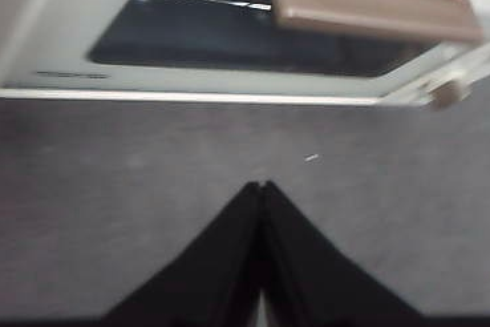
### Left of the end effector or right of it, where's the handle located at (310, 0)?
Hmm, right.

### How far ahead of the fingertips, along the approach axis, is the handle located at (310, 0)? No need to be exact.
Roughly 6 in ahead of the tips.

